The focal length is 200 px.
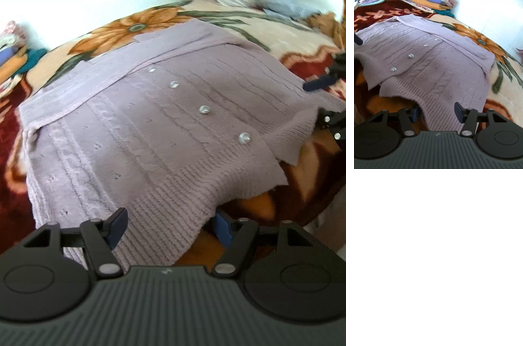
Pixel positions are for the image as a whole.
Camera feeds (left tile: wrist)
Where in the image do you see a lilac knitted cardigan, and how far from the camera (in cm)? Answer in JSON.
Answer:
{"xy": [138, 128], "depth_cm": 22.2}

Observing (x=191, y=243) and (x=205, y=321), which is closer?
(x=205, y=321)

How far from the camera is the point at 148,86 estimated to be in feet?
0.88

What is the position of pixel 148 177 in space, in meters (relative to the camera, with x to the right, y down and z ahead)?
(-0.023, 0.004, 0.186)

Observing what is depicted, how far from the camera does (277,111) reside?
8.88 inches

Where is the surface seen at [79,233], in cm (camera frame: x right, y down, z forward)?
(-4.6, 3.1, 8.8)

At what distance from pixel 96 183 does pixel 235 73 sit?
262mm

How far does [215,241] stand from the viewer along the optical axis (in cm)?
14.8

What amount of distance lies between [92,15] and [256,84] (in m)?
0.90

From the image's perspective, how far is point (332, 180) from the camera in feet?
0.54

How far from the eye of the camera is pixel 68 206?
173 millimetres

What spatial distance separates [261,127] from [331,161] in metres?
0.10

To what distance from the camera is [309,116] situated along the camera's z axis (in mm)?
178

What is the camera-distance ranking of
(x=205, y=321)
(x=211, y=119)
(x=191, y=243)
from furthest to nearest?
(x=211, y=119)
(x=191, y=243)
(x=205, y=321)

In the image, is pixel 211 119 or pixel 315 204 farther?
pixel 211 119

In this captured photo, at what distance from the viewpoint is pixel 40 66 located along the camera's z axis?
51.7cm

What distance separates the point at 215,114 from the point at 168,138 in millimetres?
65

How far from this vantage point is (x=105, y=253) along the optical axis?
0.07 meters
